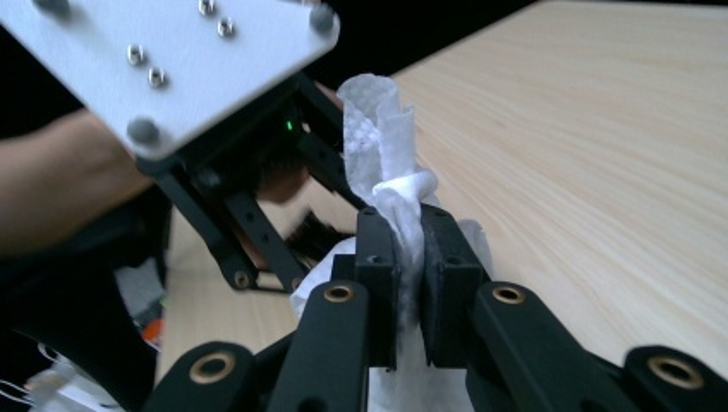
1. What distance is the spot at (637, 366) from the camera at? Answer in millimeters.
53
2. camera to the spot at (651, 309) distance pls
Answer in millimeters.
183
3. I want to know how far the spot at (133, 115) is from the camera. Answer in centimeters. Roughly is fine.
9
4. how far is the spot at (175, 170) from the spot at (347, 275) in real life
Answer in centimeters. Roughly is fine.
9
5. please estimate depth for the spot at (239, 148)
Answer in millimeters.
144
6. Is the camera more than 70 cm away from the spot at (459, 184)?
No.
